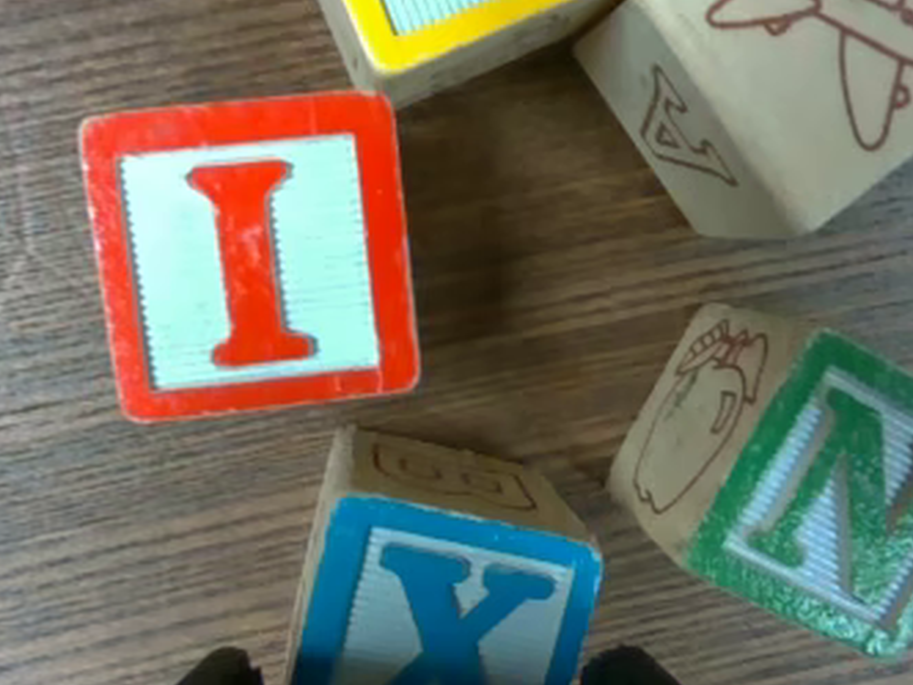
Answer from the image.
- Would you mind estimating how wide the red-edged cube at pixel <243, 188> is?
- About 29 mm.
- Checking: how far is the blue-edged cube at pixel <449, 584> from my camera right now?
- About 92 mm.
